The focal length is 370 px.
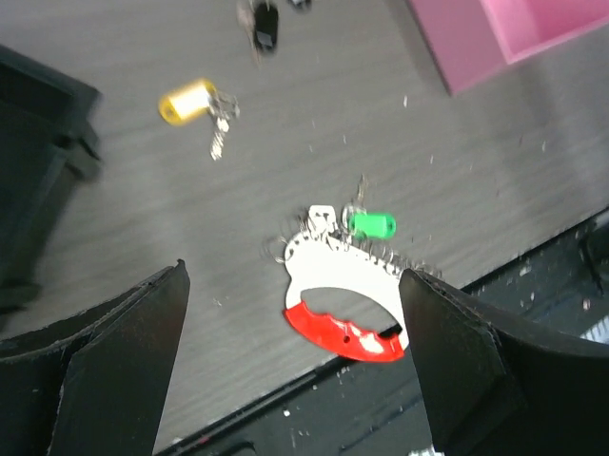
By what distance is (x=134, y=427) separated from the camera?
3.74 inches

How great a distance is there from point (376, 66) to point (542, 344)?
339 millimetres

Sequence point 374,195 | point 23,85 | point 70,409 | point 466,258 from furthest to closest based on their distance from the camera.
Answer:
point 466,258 → point 374,195 → point 23,85 → point 70,409

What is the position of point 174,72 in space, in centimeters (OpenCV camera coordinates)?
(-10.4, -12.5, 29.4)

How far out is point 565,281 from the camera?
0.412 metres

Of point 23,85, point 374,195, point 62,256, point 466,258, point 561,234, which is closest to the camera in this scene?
point 23,85

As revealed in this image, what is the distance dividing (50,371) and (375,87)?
0.349 metres

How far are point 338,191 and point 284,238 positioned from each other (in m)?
0.065

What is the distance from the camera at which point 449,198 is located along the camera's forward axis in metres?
0.371

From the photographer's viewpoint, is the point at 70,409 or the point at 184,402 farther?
the point at 184,402

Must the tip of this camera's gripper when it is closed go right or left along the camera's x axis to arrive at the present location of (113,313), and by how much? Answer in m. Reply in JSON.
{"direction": "left", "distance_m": 0.047}

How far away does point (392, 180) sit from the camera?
351 mm

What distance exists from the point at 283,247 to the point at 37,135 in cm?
19.3

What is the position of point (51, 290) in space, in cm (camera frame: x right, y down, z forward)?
(-17.4, 4.1, 25.4)

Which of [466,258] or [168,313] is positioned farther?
[466,258]

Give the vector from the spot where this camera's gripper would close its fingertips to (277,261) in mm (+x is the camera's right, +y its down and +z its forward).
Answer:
(-20, 8, 158)

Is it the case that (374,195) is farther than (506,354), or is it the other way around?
(374,195)

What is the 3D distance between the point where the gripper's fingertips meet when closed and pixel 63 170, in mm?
149

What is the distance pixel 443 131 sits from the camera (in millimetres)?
376

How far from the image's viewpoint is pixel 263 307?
30.0 cm

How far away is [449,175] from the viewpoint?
373 millimetres

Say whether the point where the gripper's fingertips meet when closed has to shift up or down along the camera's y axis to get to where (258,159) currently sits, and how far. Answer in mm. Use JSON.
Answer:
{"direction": "up", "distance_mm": 77}

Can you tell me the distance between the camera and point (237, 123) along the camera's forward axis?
30.7cm

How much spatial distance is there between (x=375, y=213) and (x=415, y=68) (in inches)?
6.14

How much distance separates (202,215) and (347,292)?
139 millimetres

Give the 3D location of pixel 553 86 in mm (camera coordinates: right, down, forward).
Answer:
(292, -169, 435)

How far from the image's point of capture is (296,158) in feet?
1.053
